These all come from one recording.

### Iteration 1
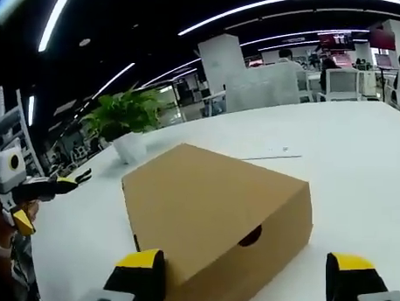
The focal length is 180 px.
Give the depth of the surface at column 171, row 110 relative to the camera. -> approximately 519.7 cm
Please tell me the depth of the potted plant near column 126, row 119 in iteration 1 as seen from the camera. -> approximately 71.7 cm
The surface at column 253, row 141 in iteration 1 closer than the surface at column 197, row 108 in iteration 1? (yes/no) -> yes

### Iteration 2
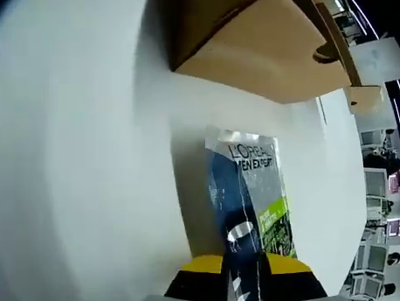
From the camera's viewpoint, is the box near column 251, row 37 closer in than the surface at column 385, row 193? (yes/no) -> yes
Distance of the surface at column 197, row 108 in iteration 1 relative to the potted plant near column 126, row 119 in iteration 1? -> approximately 471.5 cm
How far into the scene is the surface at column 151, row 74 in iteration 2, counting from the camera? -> approximately 12.0 cm

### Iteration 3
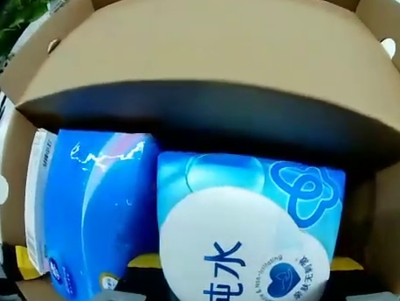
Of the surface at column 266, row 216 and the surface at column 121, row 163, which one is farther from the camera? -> the surface at column 121, row 163
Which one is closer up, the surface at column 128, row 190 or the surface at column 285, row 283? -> the surface at column 285, row 283
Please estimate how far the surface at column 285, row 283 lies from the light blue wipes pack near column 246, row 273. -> approximately 1.9 cm

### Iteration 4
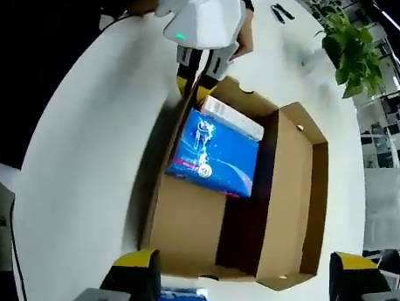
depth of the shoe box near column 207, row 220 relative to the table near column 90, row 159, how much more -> approximately 4.8 cm
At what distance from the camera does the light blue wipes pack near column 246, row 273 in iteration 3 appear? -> approximately 6.2 cm
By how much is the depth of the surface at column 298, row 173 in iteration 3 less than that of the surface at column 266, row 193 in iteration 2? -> 7.2 cm
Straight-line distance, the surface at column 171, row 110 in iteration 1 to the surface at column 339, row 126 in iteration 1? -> approximately 504.2 cm
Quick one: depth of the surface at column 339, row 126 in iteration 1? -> approximately 43.7 cm
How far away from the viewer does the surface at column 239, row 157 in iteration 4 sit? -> approximately 28.7 cm
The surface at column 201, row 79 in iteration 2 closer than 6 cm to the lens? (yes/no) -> no
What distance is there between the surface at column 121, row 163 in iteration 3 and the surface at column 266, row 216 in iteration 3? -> approximately 8.0 cm
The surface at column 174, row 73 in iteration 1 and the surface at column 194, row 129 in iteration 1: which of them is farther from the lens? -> the surface at column 174, row 73 in iteration 1
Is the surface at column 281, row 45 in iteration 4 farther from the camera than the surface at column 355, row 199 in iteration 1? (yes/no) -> yes
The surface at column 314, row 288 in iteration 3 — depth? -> approximately 5.5 cm
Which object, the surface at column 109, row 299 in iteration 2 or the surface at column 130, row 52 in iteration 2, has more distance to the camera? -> the surface at column 130, row 52 in iteration 2
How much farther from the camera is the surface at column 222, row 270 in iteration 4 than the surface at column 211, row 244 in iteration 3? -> 16.1 cm
